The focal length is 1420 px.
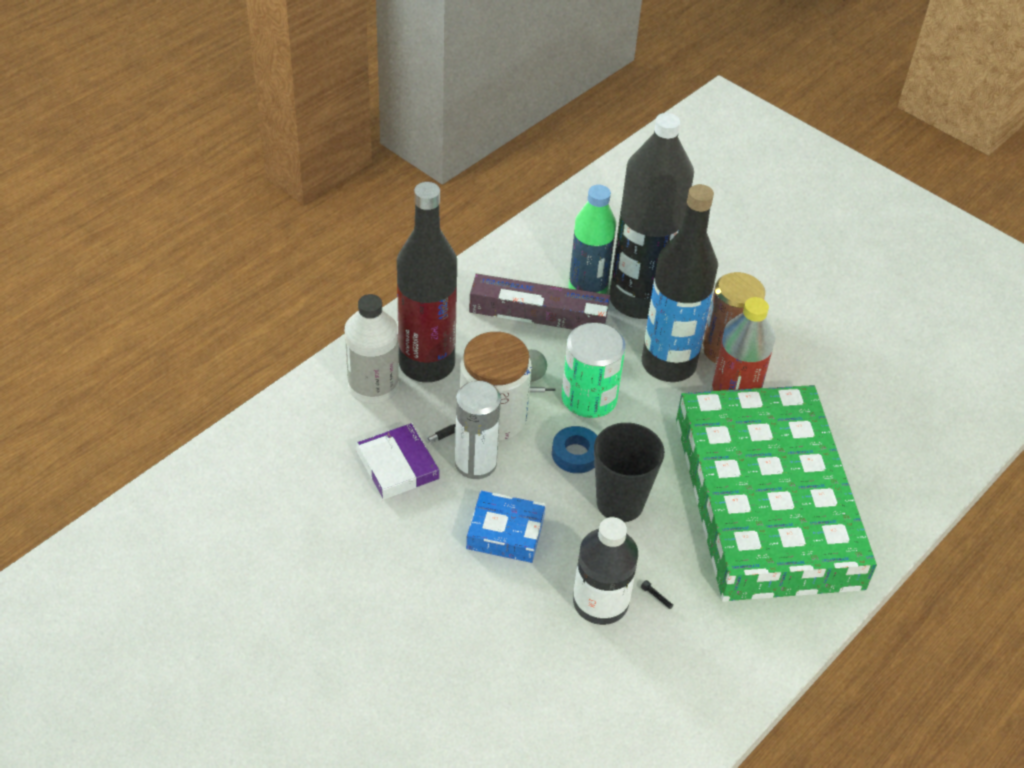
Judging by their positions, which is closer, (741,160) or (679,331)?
(679,331)

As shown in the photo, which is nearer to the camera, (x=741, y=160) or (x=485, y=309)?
(x=485, y=309)

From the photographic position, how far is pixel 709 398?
1817 millimetres

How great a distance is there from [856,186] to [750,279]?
424mm

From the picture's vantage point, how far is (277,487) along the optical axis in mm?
1761

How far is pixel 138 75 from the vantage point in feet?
11.792

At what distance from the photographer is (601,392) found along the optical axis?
5.959ft

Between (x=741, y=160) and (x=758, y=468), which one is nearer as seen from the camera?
(x=758, y=468)

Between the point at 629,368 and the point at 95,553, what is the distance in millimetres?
727

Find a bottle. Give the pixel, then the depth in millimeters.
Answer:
(649, 215), 1841 millimeters

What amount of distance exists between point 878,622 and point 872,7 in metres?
2.017

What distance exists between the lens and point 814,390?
6.019 ft

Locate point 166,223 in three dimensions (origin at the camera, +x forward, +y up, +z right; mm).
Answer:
(3238, 365, -786)

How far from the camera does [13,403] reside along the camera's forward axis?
286.8 cm

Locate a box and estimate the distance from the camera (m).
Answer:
[505, 526], 1.703 m

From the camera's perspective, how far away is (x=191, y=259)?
124.59 inches

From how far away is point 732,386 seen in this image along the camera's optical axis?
184.0 cm

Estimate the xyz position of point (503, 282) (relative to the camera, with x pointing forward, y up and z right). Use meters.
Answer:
(1.964, 0.140, -0.012)

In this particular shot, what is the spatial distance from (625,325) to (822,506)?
0.409 m
